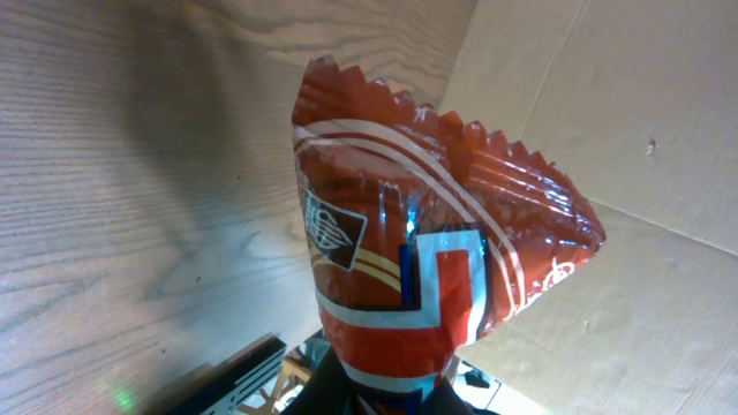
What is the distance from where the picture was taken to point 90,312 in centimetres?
27.4

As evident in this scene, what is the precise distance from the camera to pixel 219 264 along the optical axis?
14.85 inches

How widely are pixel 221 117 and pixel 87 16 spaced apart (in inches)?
4.45

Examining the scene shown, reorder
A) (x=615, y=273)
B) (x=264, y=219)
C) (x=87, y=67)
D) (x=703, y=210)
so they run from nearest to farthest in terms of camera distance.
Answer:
(x=87, y=67) → (x=264, y=219) → (x=703, y=210) → (x=615, y=273)

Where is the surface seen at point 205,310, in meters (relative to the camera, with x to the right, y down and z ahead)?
(-0.174, 0.108, 0.391)

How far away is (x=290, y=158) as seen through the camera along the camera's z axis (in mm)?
404

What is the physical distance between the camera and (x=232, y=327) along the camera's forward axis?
1.476ft

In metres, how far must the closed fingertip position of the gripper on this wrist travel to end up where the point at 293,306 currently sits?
0.504

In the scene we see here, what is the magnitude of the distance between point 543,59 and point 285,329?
0.642 metres

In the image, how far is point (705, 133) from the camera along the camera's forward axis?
569mm

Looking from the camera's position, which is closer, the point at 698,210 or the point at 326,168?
the point at 326,168

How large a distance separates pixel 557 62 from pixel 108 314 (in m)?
0.734

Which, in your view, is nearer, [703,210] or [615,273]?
[703,210]

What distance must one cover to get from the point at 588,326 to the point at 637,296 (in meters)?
0.097

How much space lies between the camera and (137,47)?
0.735 feet

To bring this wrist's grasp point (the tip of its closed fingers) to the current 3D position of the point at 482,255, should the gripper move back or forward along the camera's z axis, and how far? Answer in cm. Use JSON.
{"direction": "back", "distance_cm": 3.1}

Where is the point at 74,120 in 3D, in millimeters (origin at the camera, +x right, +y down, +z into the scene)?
(-170, -50, 212)

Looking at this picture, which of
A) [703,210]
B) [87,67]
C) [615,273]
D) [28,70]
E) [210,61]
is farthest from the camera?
[615,273]

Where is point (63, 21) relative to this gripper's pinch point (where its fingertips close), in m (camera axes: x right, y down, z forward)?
(-0.156, -0.129, 0.094)

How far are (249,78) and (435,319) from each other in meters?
0.300

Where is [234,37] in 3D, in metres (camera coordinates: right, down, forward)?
(-0.103, -0.128, 0.280)

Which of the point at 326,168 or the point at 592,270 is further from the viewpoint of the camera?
the point at 592,270

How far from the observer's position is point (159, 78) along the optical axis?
0.801 feet

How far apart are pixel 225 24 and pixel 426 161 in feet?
0.871

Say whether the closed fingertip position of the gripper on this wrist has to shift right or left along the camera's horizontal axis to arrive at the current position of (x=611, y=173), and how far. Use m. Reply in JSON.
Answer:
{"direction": "right", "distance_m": 0.412}

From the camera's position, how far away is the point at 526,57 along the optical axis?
683 mm

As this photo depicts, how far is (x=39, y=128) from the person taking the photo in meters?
0.199
